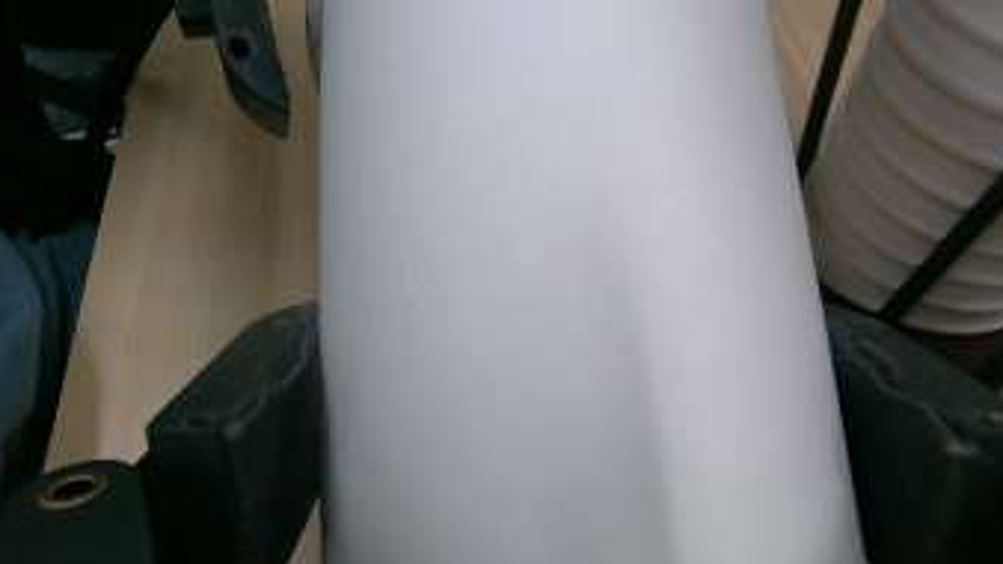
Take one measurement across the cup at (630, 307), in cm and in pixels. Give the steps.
Real size ≈ 6.3 cm
Edge pixels: (323, 313), (821, 304)
Size in the image = √((821 − 323)² + (313 − 304)²) = 498 px
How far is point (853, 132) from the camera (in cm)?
19.9
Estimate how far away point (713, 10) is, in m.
0.085
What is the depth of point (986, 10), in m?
0.145
